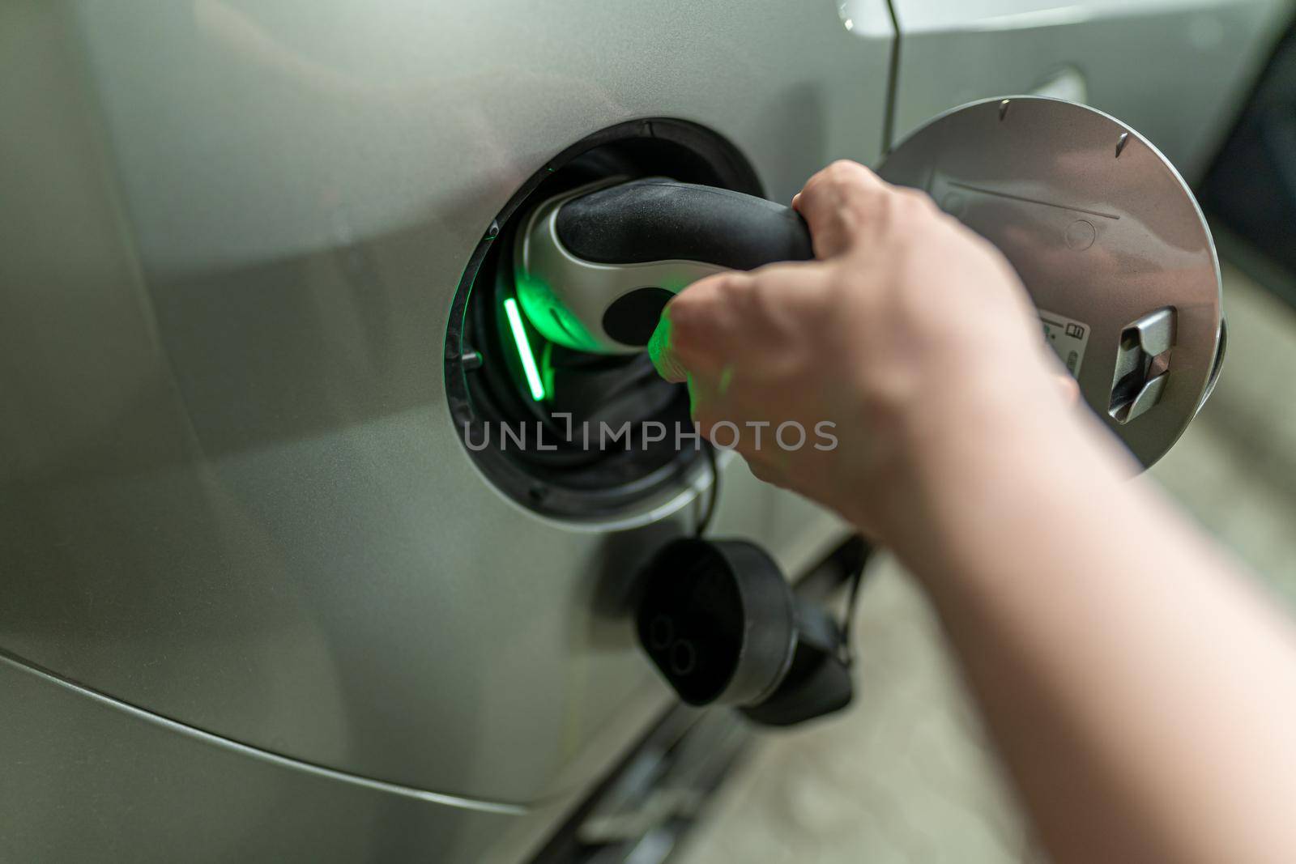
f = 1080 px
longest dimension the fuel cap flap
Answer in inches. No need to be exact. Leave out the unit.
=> 6
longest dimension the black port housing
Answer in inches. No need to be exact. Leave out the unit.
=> 7
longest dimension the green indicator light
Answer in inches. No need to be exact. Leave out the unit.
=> 2
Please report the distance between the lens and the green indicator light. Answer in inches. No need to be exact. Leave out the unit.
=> 19
